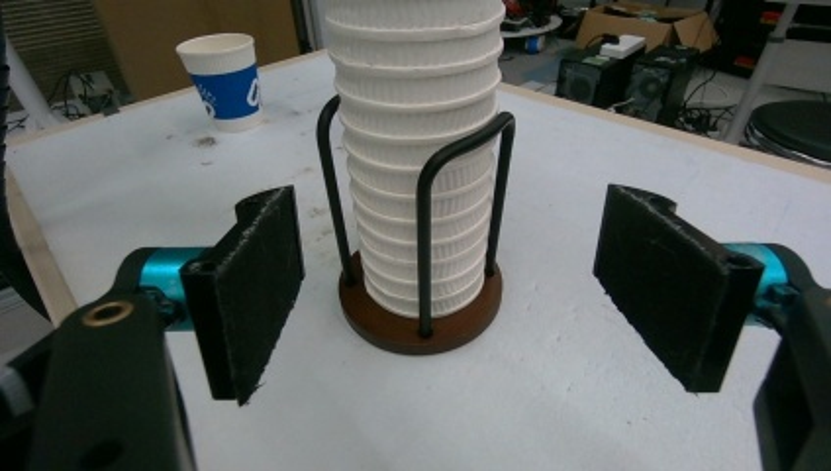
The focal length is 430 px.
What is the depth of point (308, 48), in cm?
218.3
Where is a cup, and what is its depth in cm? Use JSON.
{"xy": [218, 55], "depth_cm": 44.0}
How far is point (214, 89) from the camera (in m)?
0.462
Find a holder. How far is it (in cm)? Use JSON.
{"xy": [426, 336], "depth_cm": 24.2}
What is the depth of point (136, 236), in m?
0.345
